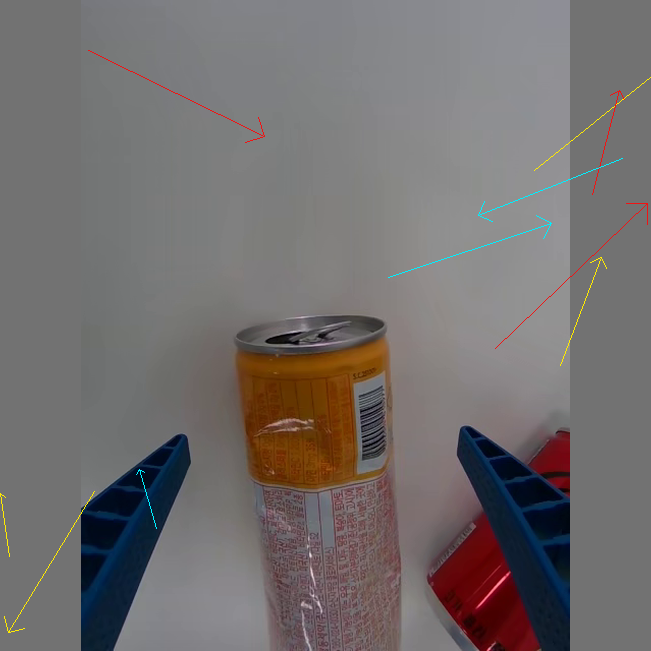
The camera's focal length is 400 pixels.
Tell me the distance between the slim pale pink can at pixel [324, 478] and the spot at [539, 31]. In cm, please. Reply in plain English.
~20.8 centimetres

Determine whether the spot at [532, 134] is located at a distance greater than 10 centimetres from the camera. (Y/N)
Y

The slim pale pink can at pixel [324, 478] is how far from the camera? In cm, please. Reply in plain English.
Estimated at 12.0 centimetres.

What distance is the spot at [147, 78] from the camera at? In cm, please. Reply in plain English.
13.9 centimetres.

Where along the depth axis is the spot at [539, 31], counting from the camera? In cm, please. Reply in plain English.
The camera is 17.5 centimetres from the spot at [539, 31].

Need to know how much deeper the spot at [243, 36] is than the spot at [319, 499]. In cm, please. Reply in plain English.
Looks like 2.3 centimetres.

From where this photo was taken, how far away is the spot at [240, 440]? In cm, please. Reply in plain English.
16.7 centimetres.

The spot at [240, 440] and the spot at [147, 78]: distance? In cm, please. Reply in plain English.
About 14.0 centimetres, straight-line.

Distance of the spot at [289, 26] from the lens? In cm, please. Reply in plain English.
14.8 centimetres from the camera.

